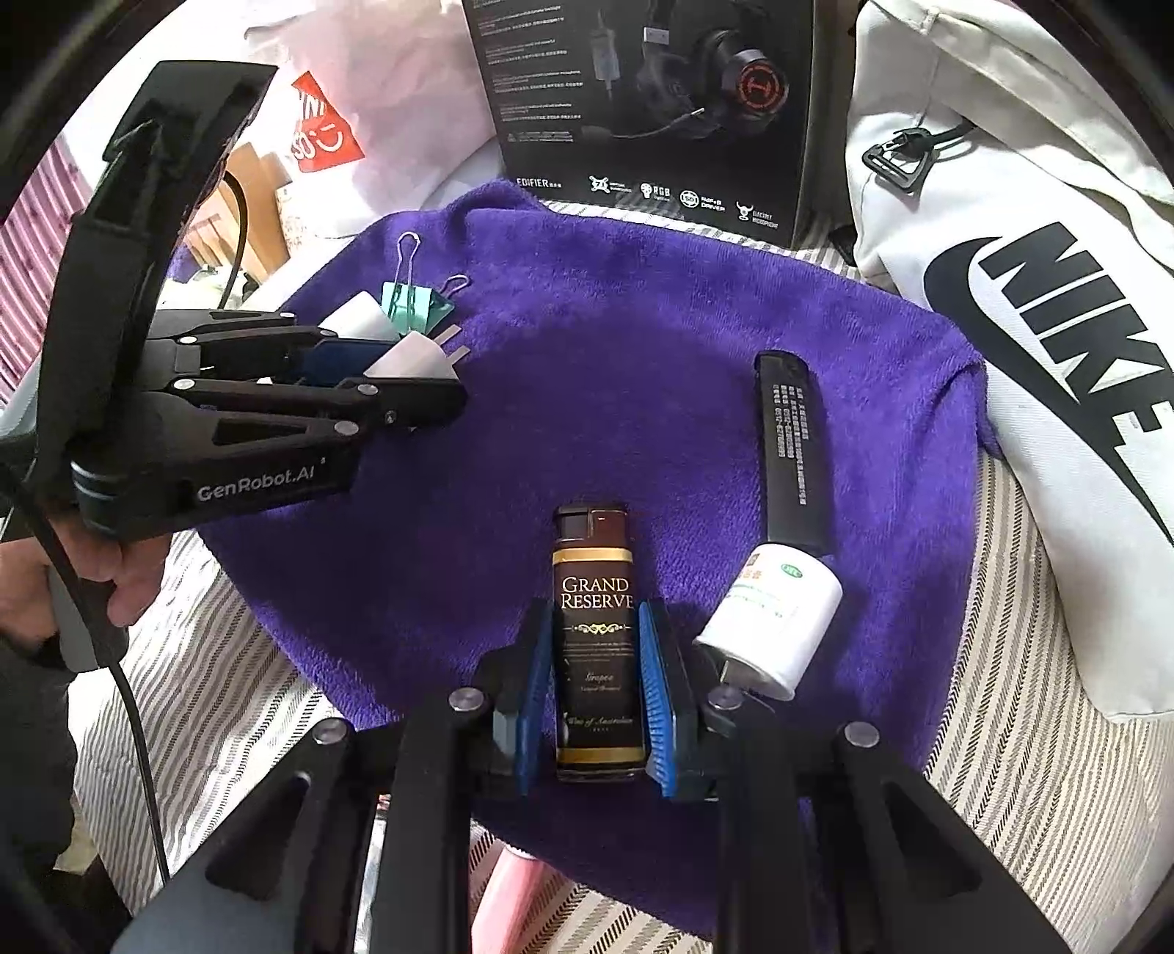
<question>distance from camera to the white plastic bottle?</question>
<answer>9.6 cm</answer>
